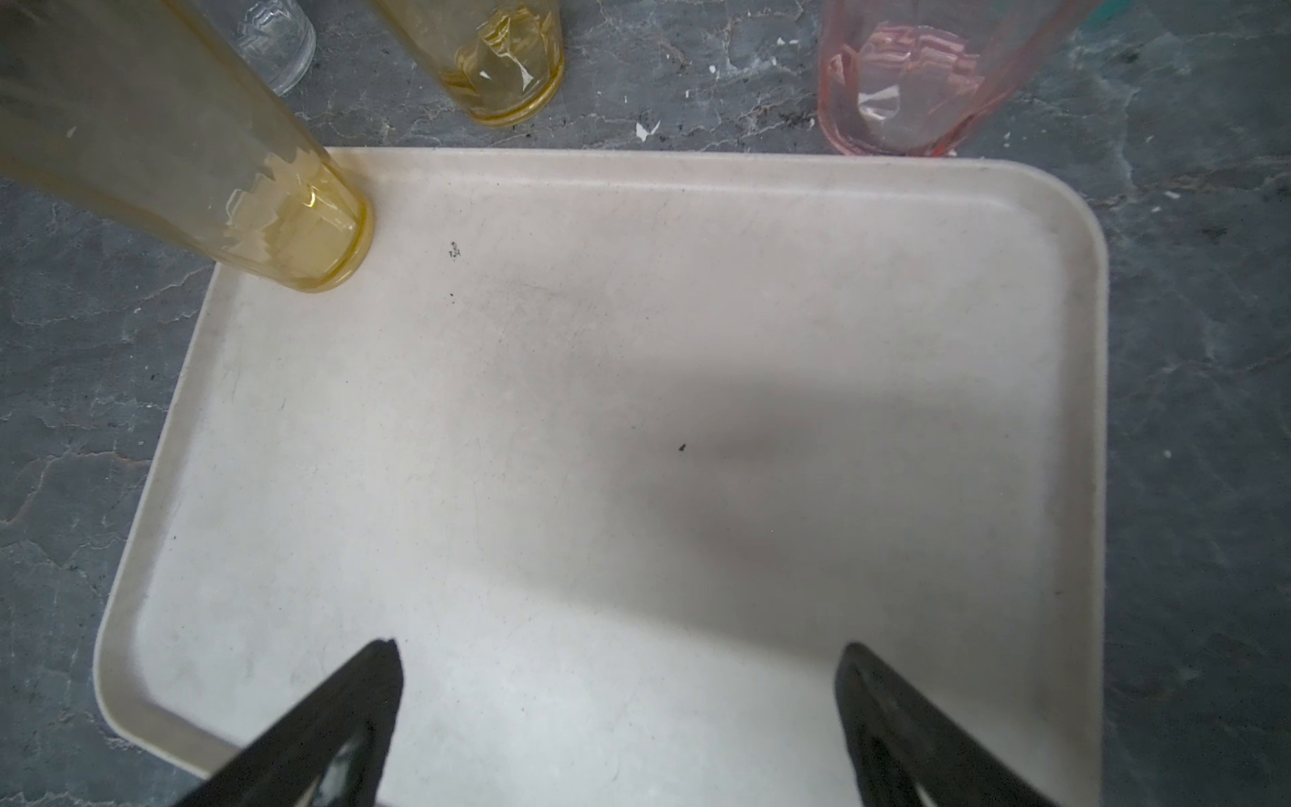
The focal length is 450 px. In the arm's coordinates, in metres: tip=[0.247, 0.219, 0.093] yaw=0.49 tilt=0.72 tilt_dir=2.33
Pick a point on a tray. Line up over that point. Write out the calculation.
Tray: pixel (678, 421)
Going straight down, the gripper lands at: (661, 597)
Offset right in the picture ≈ 0.008 m
Offset up in the picture ≈ 0.062 m
Picture right, in the arm's axes = (cos(yaw), sin(yaw)) = (cos(0.49), sin(0.49)) = (0.882, 0.471)
Picture up, in the arm's axes = (-sin(yaw), cos(yaw)) = (-0.471, 0.882)
Move = offset right × picture right + offset up × picture up = 0.008 × (0.882, 0.471) + 0.062 × (-0.471, 0.882) = (-0.022, 0.058) m
Target = tip + move = (0.247, 0.219) + (-0.022, 0.058) = (0.225, 0.277) m
Length of the move = √((-0.022)² + 0.058²) = 0.062 m
Lined up already (within 0.02 m)? 0.062 ≥ 0.02, so no
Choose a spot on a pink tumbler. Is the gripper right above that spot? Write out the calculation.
Pink tumbler: pixel (975, 62)
Going straight down, the gripper lands at: (661, 597)
Offset right in the picture ≈ 0.100 m
Offset up in the picture ≈ 0.146 m
Picture right, in the arm's axes = (cos(yaw), sin(yaw)) = (cos(0.49), sin(0.49)) = (0.882, 0.471)
Picture up, in the arm's axes = (-sin(yaw), cos(yaw)) = (-0.471, 0.882)
Move = offset right × picture right + offset up × picture up = 0.100 × (0.882, 0.471) + 0.146 × (-0.471, 0.882) = (0.019, 0.176) m
Target = tip + move = (0.247, 0.219) + (0.019, 0.176) = (0.266, 0.395) m
Length of the move = √(0.019² + 0.176²) = 0.177 m
Lined up (within 0.02 m)? 0.177 ≥ 0.02, so no
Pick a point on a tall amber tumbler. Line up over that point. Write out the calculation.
Tall amber tumbler: pixel (145, 127)
Going straight down, the gripper lands at: (661, 597)
Offset right in the picture ≈ -0.149 m
Offset up in the picture ≈ 0.141 m
Picture right, in the arm's axes = (cos(yaw), sin(yaw)) = (cos(0.49), sin(0.49)) = (0.882, 0.471)
Picture up, in the arm's axes = (-sin(yaw), cos(yaw)) = (-0.471, 0.882)
Move = offset right × picture right + offset up × picture up = -0.149 × (0.882, 0.471) + 0.141 × (-0.471, 0.882) = (-0.198, 0.054) m
Target = tip + move = (0.247, 0.219) + (-0.198, 0.054) = (0.049, 0.273) m
Length of the move = √((-0.198)² + 0.054²) = 0.205 m
Lined up already (within 0.02 m)? 0.205 ≥ 0.02, so no
